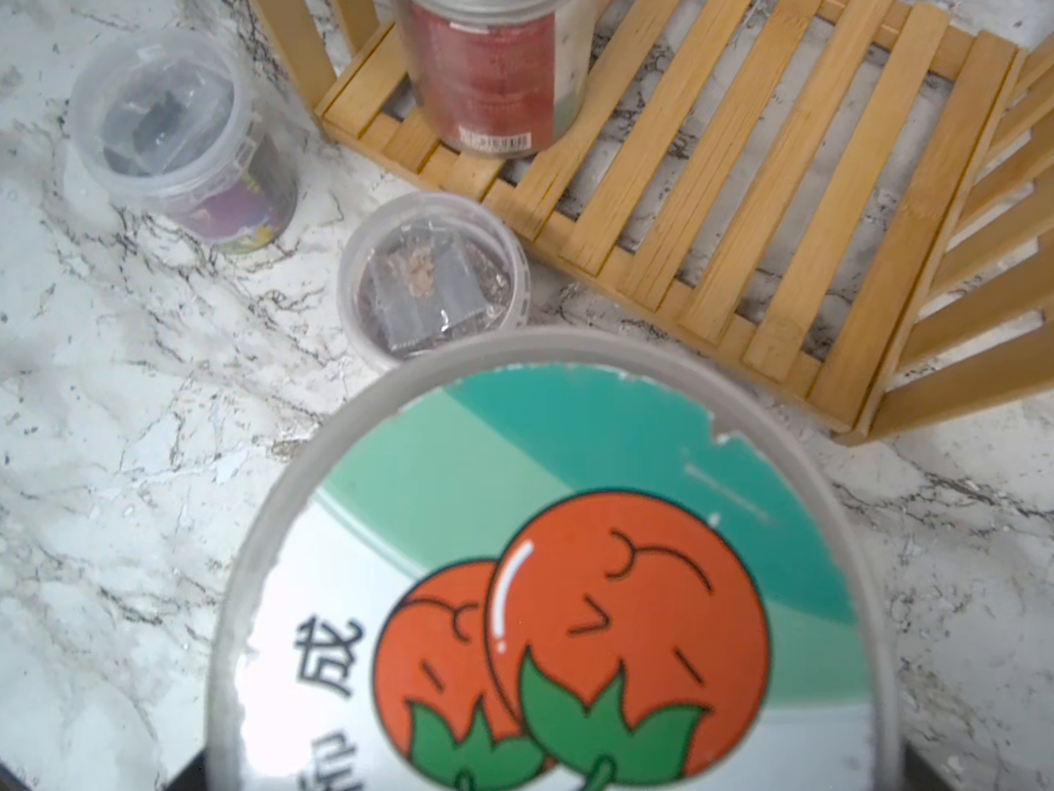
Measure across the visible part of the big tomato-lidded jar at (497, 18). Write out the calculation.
Real span ≈ 7.4 cm
Opposite edges: (397, 18), (596, 18)
Span in the image = 596 − 397 = 199 px
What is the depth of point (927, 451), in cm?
25.8
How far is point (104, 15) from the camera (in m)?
0.304
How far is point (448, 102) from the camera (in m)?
0.237
